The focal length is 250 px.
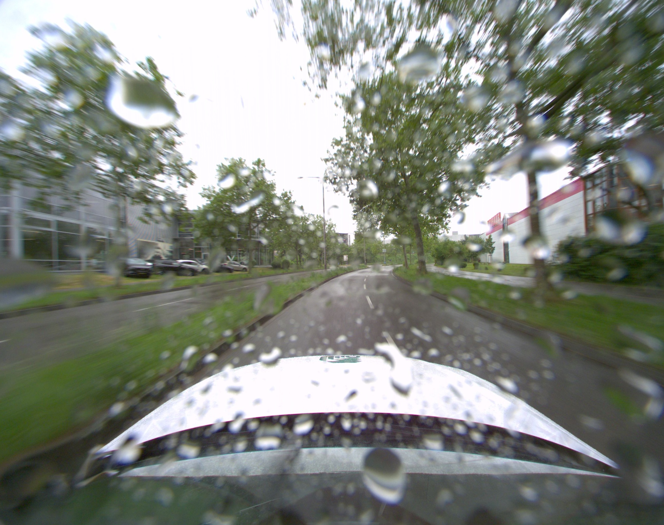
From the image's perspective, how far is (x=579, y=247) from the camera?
45.8 ft

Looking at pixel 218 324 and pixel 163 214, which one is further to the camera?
pixel 163 214

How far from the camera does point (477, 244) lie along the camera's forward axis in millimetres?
50936

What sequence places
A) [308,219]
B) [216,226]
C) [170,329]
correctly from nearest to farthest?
[170,329]
[216,226]
[308,219]

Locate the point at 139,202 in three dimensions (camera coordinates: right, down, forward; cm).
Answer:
(-1210, -355, 1525)

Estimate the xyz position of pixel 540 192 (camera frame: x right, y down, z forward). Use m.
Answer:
(5.98, -1.98, 7.31)

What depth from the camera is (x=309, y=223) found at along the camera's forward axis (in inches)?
1742

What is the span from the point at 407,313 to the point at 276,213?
70.4 feet

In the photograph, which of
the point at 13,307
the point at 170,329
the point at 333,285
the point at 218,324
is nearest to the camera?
the point at 170,329

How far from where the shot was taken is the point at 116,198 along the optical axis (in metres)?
13.1

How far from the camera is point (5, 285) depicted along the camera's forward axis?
13.5 meters

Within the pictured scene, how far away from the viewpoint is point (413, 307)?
829 cm

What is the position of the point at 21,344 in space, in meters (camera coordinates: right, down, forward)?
(-6.25, 1.63, 4.93)

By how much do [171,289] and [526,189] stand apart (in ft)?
55.5

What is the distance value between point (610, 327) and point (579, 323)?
1.43 ft

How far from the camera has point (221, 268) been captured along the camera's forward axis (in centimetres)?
3315

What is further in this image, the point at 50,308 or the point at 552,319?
the point at 50,308

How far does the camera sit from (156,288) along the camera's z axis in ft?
44.6

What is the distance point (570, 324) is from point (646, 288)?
29.8 ft

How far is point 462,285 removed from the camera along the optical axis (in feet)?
40.5

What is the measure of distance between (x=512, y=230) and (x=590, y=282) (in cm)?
4249

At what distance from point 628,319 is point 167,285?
19.8m

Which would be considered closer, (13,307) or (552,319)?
(552,319)
